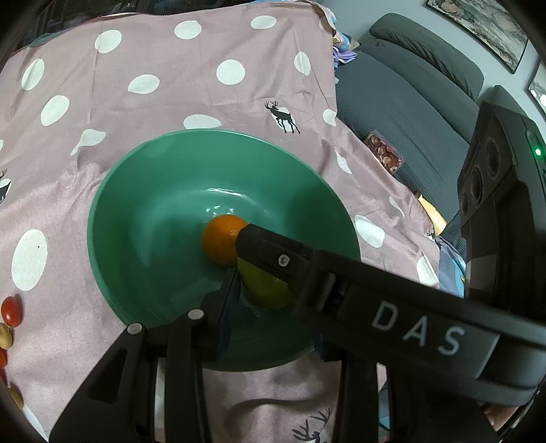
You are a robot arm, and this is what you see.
**How far away from the viewer does the grey sofa at pixel x=410, y=102 sit? I need it in millimetres. A rough figure will do.**
About 510 mm

**Estimate the distance from the camera to the spot at x=330, y=199. I need it in millimetres. A rough figure will do.**
About 197 mm

**how far away is the spot at x=135, y=306 from the camera in this shot
I need it in millimetres. A rough figure will do.**
About 106 mm

**Need depth of the spot at x=205, y=169 from the camera. I need it in millimetres. A rough figure will do.**
About 210 mm

**distance from the spot at x=426, y=136 to the grey sofa at pixel x=410, y=102? I need it in millimetres. A rough figure will do.**
About 138 mm

**What is the Euclidean distance between the spot at x=362, y=258 and the spot at x=205, y=169? I need it in millimetres. A rough figure will do.**
About 238 mm

**Could you work out the distance between the spot at x=426, y=106 and the spot at x=330, y=199? I need it in millimetres. A rough figure will do.**
About 691 mm

